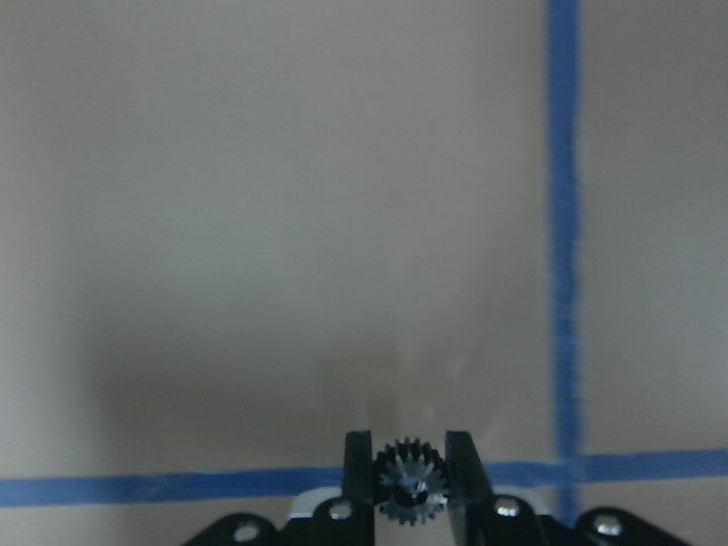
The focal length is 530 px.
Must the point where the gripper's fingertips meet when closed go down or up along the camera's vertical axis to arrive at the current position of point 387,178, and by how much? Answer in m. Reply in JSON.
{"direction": "up", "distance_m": 0.093}

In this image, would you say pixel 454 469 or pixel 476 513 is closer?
pixel 476 513

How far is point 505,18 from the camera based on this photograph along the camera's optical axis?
0.18m

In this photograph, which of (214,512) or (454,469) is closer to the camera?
(454,469)

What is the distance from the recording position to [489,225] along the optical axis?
0.20 m

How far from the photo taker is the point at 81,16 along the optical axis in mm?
190

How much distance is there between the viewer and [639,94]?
187mm

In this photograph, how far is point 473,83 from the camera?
0.615 ft

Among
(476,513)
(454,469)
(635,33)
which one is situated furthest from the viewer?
(635,33)

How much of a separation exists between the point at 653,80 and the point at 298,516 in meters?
0.18

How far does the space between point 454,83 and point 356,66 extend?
3.6 cm

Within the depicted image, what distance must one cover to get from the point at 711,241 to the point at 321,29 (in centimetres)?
16.3

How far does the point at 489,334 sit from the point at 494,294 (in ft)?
0.05

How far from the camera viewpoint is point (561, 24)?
0.18 metres

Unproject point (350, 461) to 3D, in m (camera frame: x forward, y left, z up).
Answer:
(0.139, 0.005, -0.050)

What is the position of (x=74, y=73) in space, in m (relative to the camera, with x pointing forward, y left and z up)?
(0.193, 0.109, 0.073)

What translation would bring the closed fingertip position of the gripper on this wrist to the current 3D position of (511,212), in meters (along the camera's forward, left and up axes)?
(0.033, -0.041, 0.081)

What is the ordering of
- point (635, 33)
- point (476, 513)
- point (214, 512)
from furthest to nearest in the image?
point (214, 512) > point (635, 33) > point (476, 513)

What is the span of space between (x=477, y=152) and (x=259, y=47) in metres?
0.09

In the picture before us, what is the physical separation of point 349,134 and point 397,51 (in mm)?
33

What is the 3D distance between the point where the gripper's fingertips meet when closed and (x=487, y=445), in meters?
0.06

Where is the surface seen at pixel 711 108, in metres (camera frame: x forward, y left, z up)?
(0.188, -0.123, 0.059)

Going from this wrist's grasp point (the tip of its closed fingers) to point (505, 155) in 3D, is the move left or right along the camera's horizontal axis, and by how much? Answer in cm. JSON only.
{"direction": "right", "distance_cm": 3.8}

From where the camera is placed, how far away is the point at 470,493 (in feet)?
0.40

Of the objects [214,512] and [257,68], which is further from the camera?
[214,512]

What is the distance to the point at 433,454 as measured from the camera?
0.509 feet

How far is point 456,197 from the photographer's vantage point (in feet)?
0.64
